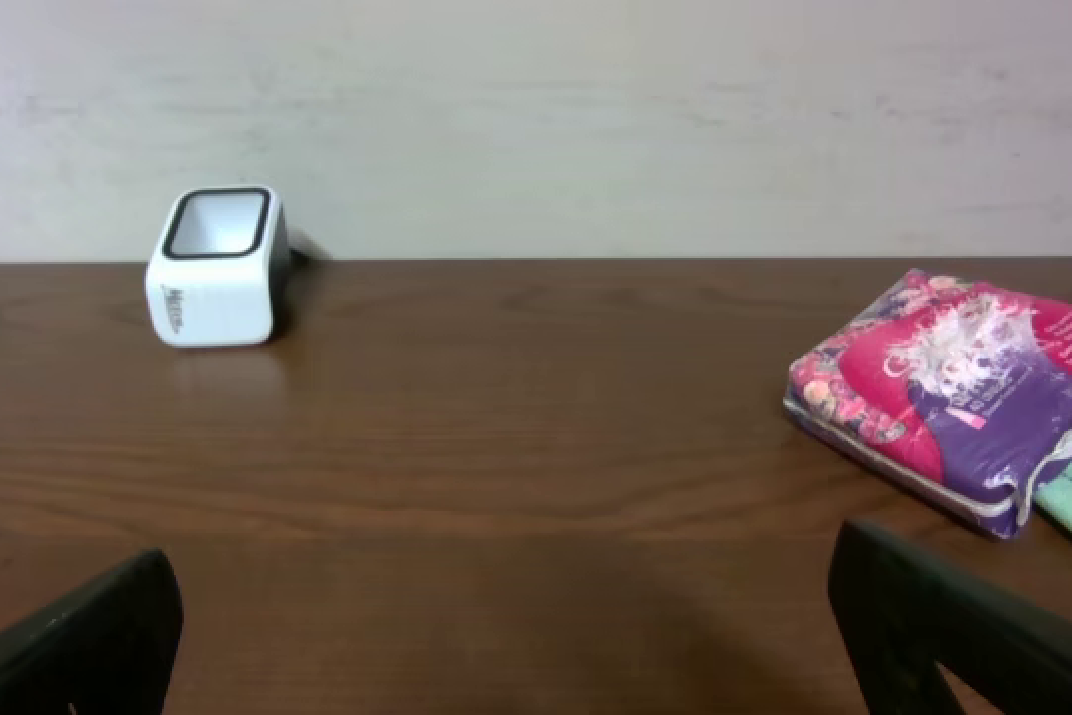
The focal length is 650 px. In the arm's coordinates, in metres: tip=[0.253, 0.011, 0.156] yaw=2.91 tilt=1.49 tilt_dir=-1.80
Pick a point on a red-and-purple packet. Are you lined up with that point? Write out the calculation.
Red-and-purple packet: pixel (965, 386)
Going straight down, the gripper lands: below the image
Error right in the image ≈ 0.229 m
Error up in the image ≈ 0.200 m
Image right, in the arm's axes = (cos(yaw), sin(yaw)) = (cos(2.91), sin(2.91)) = (-0.973, 0.230)
Image up, in the arm's axes = (-sin(yaw), cos(yaw)) = (-0.230, -0.973)
Move = error right × image right + error up × image up = 0.229 × (-0.973, 0.230) + 0.200 × (-0.230, -0.973) = (-0.269, -0.142) m
Goal = tip + move = (0.253, 0.011) + (-0.269, -0.142) = (-0.016, -0.131) m
Distance to move = √((-0.269)² + (-0.142)²) = 0.304 m
Lined up (within 0.02 m)? 0.304 ≥ 0.02, so no
